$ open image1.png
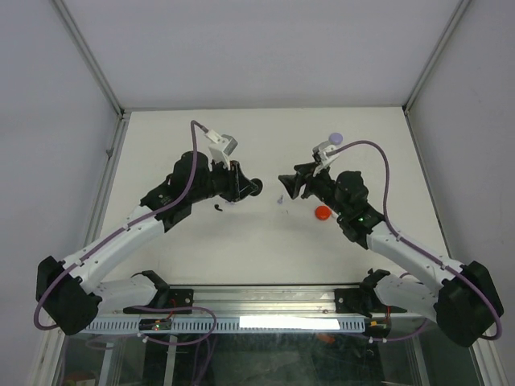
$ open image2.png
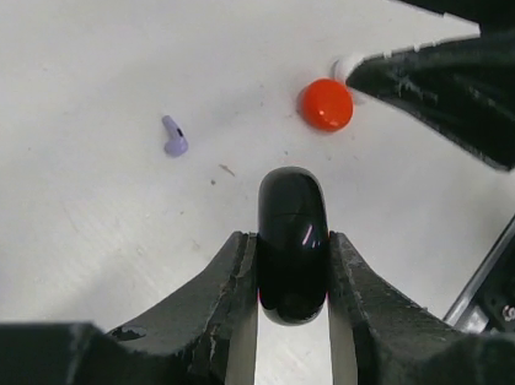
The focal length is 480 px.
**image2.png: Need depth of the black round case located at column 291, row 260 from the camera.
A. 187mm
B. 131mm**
B. 131mm

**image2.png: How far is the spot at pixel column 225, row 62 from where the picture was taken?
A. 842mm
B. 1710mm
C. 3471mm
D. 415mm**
D. 415mm

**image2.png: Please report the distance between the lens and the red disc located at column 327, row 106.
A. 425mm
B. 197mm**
A. 425mm

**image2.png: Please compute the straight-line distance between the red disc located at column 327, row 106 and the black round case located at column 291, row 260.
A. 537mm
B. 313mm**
B. 313mm

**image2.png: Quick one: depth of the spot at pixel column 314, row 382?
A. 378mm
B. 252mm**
A. 378mm

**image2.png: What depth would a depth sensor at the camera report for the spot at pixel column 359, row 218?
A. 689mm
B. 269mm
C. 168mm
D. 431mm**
D. 431mm

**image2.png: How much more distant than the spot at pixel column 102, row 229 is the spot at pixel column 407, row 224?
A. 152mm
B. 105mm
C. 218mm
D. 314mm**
B. 105mm

